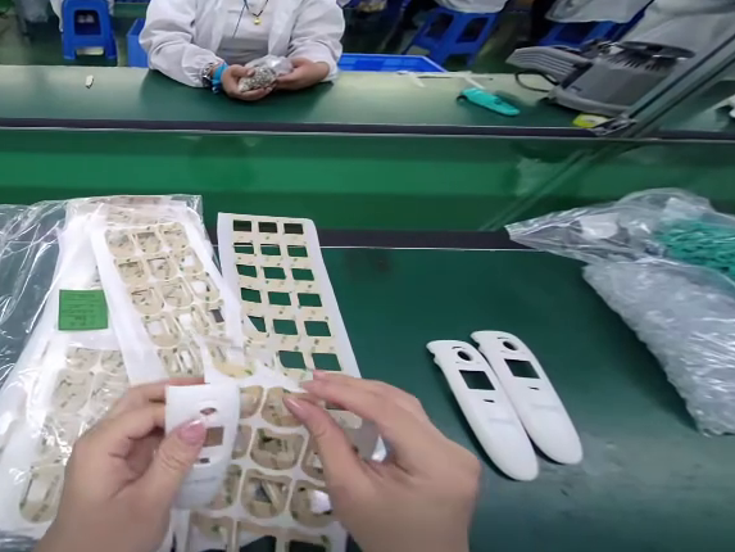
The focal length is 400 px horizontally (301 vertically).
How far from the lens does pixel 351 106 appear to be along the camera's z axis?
0.93 m

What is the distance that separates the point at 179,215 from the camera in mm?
439

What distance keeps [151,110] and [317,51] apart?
1.374 feet

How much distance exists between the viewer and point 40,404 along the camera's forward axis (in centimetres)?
25.4

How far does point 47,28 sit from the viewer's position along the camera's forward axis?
2273 mm

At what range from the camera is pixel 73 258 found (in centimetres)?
33.0

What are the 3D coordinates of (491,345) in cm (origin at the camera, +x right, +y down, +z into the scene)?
(10.1, 8.4, 49.5)

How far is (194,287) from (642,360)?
446 mm

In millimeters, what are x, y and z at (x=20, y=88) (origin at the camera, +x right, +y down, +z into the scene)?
(-746, -590, 662)

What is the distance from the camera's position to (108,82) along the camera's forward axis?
30.59 inches

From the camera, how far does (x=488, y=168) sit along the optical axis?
69.59 inches

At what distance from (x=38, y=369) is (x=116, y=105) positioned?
920 mm

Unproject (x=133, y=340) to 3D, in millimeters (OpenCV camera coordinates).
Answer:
(-186, 81, 316)

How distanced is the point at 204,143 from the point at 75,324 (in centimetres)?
100.0

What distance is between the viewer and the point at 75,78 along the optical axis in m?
0.72

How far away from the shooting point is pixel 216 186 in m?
1.20
